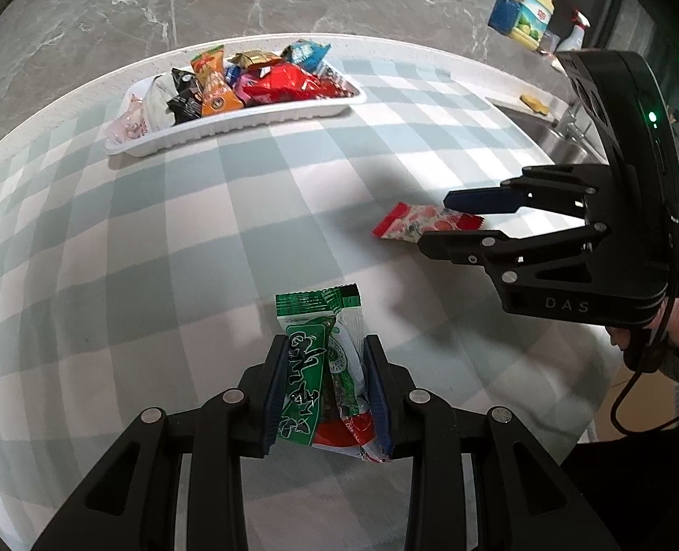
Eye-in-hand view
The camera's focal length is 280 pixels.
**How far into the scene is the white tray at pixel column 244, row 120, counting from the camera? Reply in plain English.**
Looks like 0.223 metres.

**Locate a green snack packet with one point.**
column 307, row 381

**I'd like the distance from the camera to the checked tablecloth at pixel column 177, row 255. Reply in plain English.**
Close to 0.161 metres.

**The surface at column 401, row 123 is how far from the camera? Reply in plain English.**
The camera is 0.287 metres from the surface at column 401, row 123.

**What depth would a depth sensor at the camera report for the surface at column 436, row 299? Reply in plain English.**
0.179 metres.

